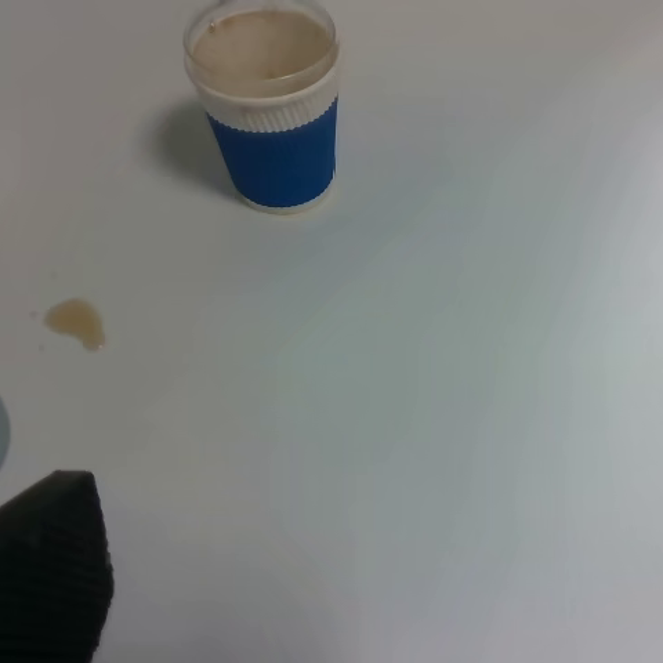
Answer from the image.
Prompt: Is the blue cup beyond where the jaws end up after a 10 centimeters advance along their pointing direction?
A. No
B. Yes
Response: B

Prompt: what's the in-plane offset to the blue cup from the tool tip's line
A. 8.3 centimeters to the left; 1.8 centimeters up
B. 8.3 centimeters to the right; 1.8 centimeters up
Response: A

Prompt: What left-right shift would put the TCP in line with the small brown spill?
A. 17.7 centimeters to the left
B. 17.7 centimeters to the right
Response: A

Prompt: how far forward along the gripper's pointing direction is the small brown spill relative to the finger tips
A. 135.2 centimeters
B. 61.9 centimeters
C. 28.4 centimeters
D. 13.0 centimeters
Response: C

